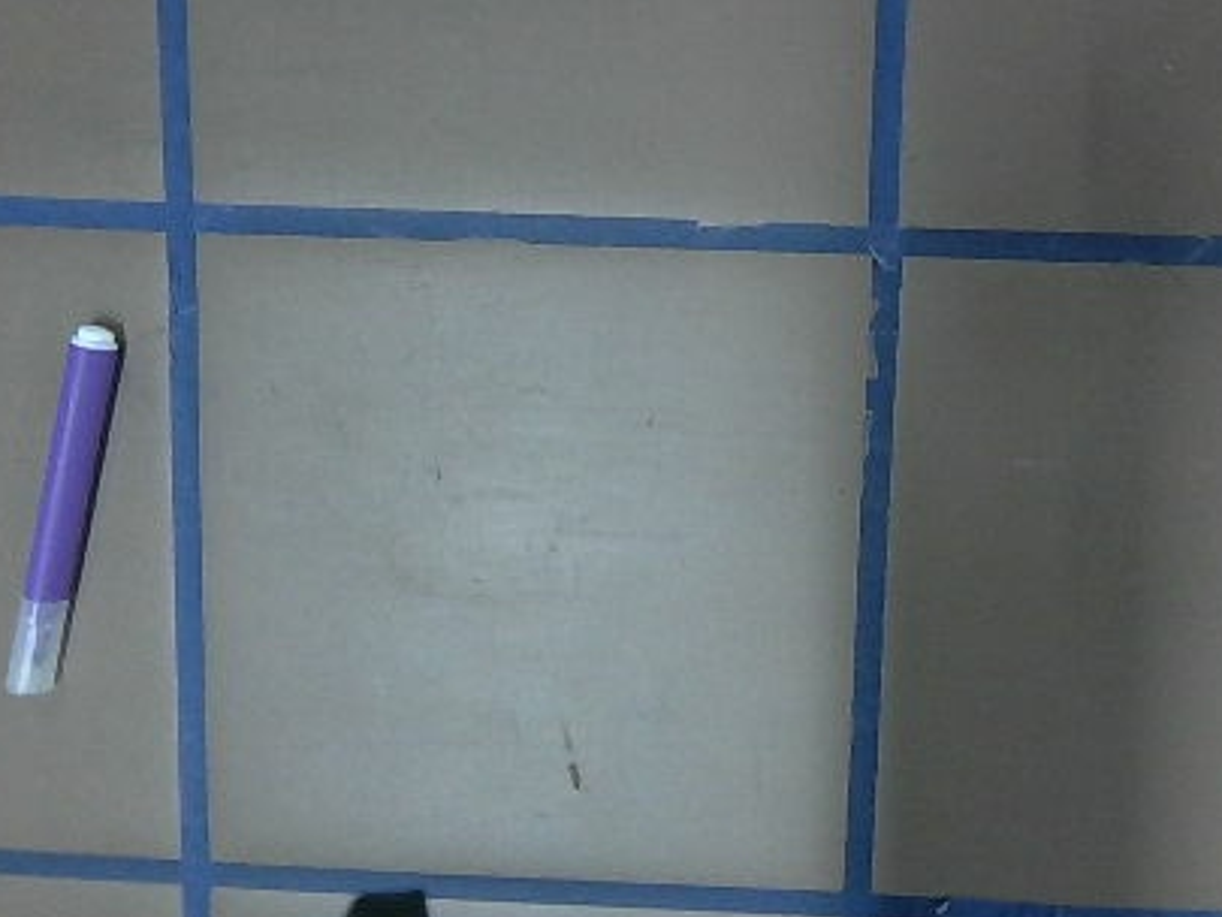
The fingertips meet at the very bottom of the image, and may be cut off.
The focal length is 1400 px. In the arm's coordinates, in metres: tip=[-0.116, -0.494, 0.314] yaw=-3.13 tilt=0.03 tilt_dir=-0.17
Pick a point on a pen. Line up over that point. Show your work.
Pen: pixel (85, 399)
Going straight down, the gripper lands at: (813, 477)
Error right in the picture ≈ -0.247 m
Error up in the picture ≈ 0.033 m
Picture right, in the arm's axes = (cos(yaw), sin(yaw)) = (cos(-3.13), sin(-3.13)) = (-1.000, -0.012)
Picture up, in the arm's axes = (-sin(yaw), cos(yaw)) = (0.012, -1.000)
Move = error right · picture right + error up · picture up = -0.247 · (-1.000, -0.012) + 0.033 · (0.012, -1.000) = (0.247, -0.030) m
Target = tip + move = (-0.116, -0.494) + (0.247, -0.030) = (0.131, -0.524) m
Distance to move = √(0.247² + (-0.030)²) = 0.249 m
Lined up before the move (within 0.02 m)? 0.249 ≥ 0.02, so no
